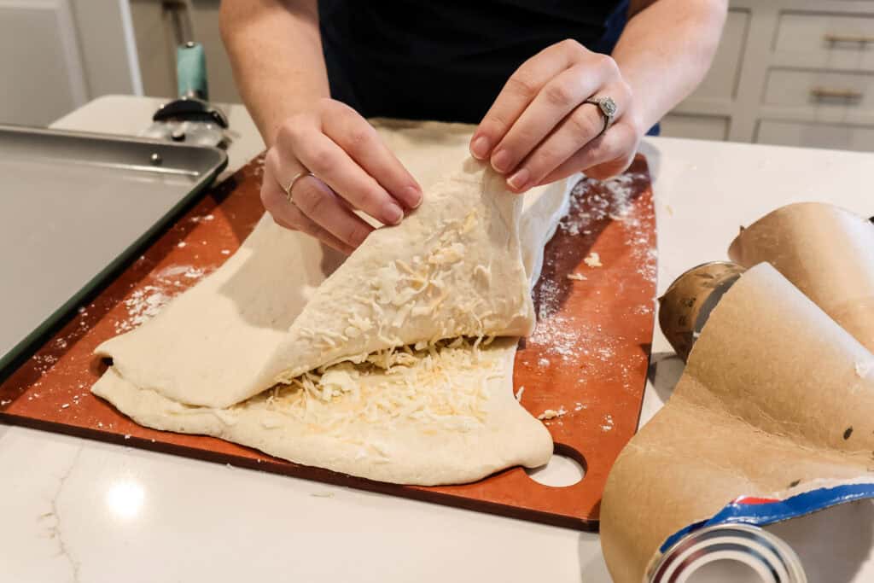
Give your best guess for how wide the raw dough at pixel (359, 325) is. [mm] Format: JSON
Answer:
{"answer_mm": 237}
Which is farther from the spot the photo was taken from, the raw dough at pixel (359, 325) or the teal handle utensil? Format: JSON
Answer:
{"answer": "teal handle utensil"}
